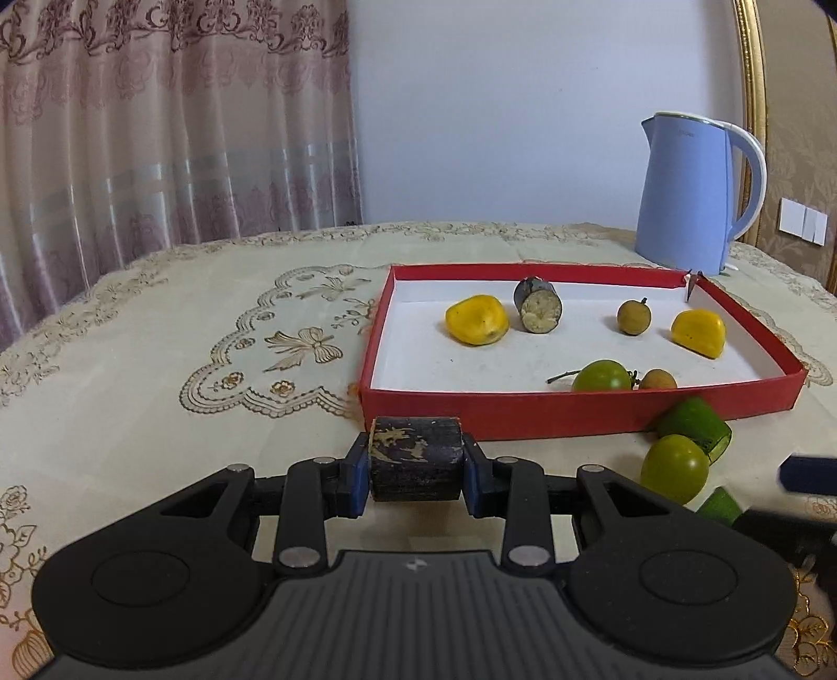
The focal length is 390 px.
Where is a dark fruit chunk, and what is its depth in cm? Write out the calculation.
Pixel: (415, 458)
Opposite edges: (417, 501), (418, 417)
Size in the image = √((418 - 417)² + (501 - 417)²) = 84 px
True size ≈ 3.1 cm
Distance from the camera = focal length · true size / size in the image = 390 · 3.1 / 84 = 14.4 cm
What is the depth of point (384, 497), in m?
0.134
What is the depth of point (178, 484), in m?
0.171
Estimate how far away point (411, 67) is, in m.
1.053
